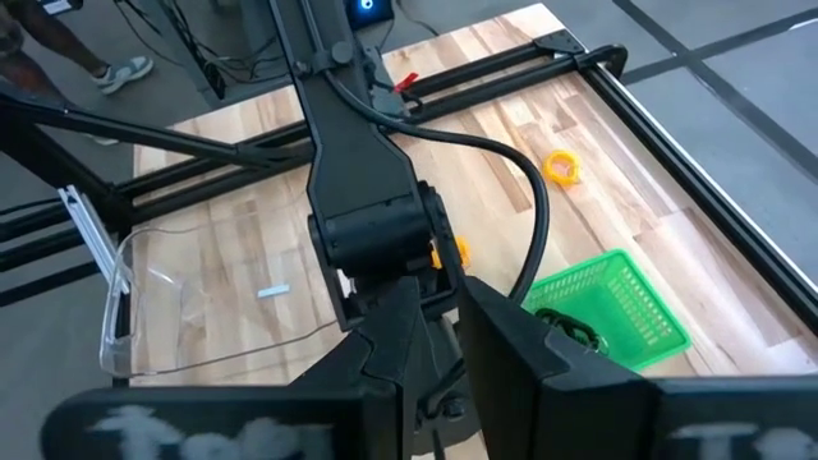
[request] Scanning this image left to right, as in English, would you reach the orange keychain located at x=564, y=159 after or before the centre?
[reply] After.
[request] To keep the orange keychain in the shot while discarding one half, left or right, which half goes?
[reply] Left.
